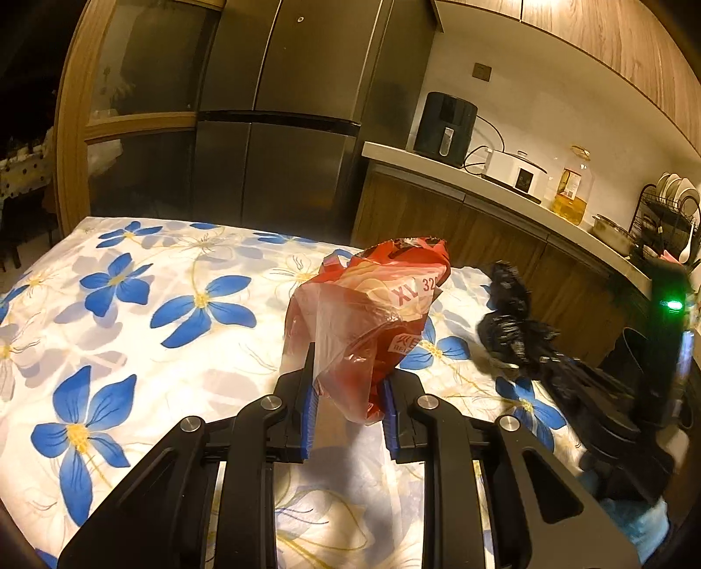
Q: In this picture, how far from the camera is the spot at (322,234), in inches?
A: About 32.3 in from the camera.
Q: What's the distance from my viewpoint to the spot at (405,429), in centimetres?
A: About 6.9 cm.
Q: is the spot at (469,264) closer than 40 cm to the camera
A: Nope.
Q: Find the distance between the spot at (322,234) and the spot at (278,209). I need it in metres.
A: About 0.172 m, straight-line.
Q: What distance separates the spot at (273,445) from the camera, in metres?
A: I'd estimate 0.063 m.
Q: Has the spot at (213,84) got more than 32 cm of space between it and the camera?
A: Yep.
